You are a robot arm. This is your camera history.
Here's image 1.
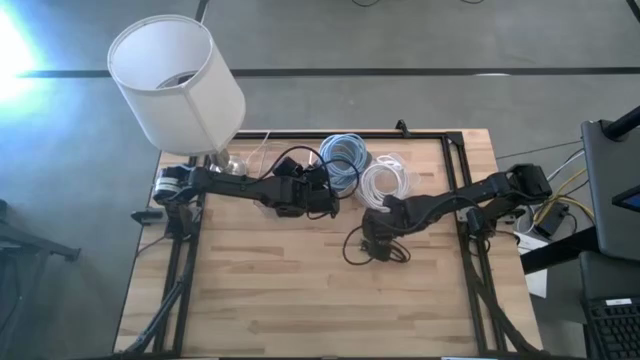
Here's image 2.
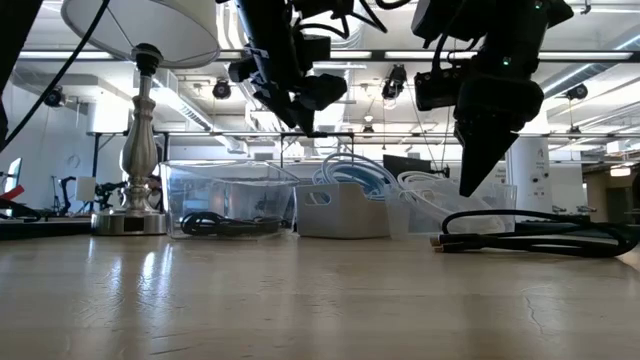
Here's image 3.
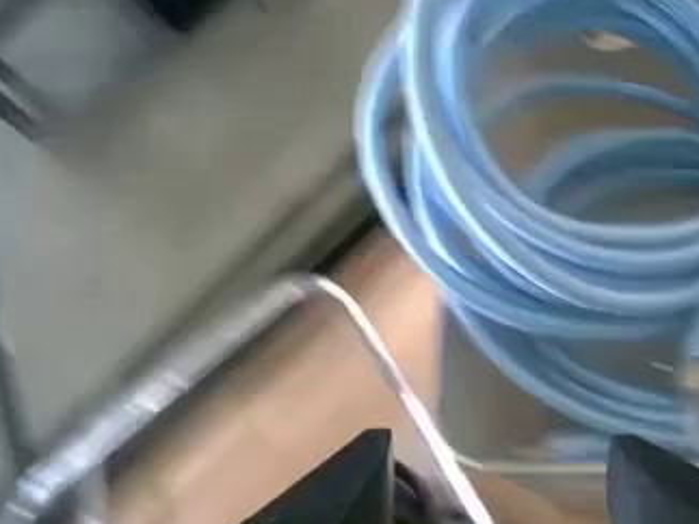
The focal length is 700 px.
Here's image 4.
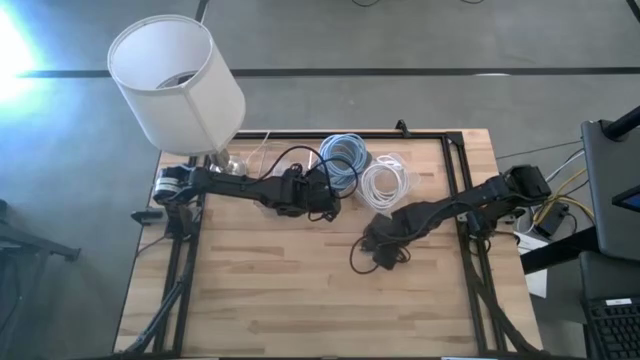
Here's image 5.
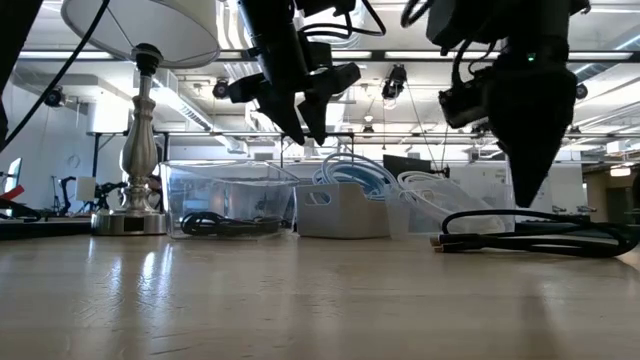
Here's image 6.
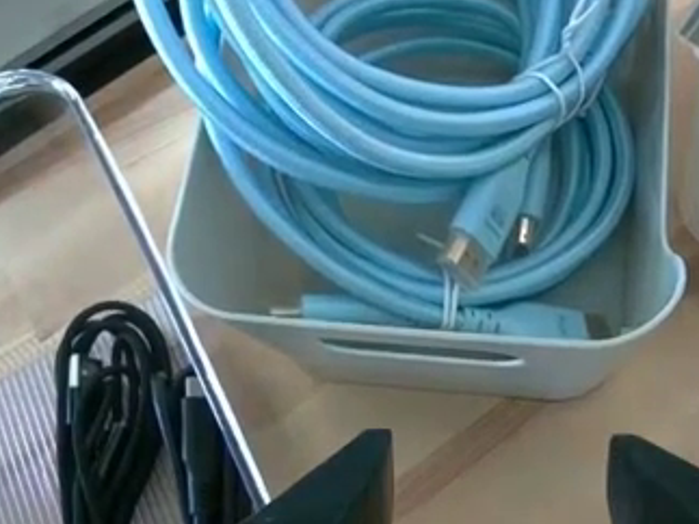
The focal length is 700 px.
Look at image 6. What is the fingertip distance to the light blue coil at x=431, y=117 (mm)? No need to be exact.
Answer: I estimate 114 mm.
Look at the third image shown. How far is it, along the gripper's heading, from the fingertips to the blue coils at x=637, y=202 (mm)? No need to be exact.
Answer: Approx. 183 mm.
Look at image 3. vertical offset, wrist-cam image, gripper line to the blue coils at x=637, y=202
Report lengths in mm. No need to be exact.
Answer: Shift 12 mm up to line up.
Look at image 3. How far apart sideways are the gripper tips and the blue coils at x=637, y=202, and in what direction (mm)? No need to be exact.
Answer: 69 mm right, roughly.
